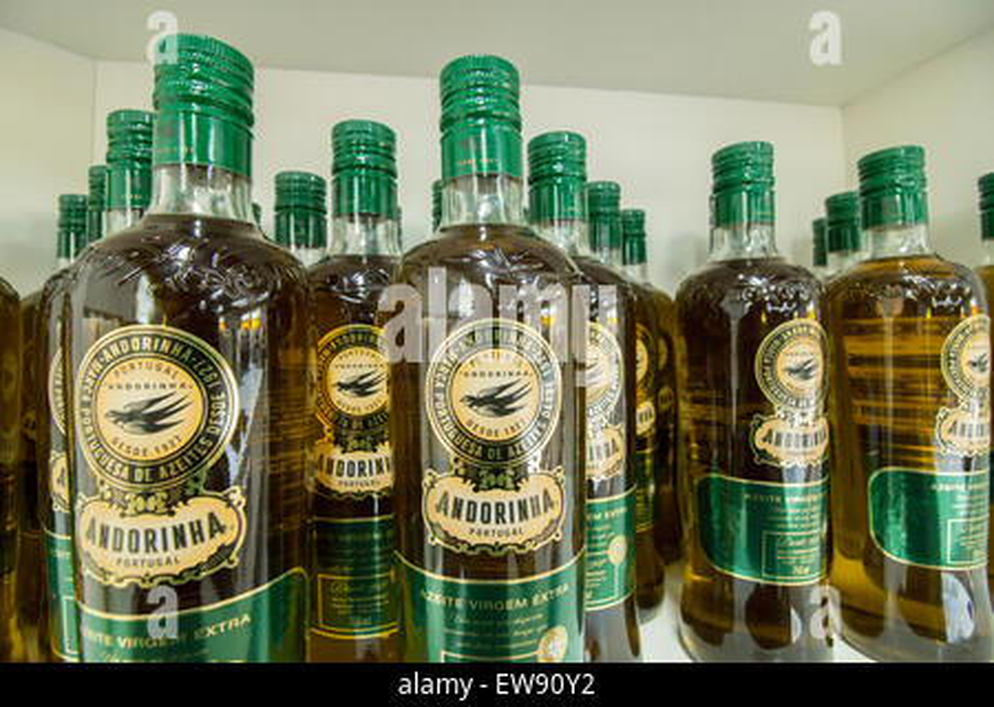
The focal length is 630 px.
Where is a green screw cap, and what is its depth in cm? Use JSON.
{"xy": [204, 104], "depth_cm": 21.7}
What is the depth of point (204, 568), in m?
0.20
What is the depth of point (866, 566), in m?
0.32
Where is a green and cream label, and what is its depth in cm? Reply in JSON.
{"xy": [155, 458], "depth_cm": 20.0}
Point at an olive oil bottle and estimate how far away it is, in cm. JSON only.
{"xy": [193, 396], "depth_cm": 20.2}
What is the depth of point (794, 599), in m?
0.29
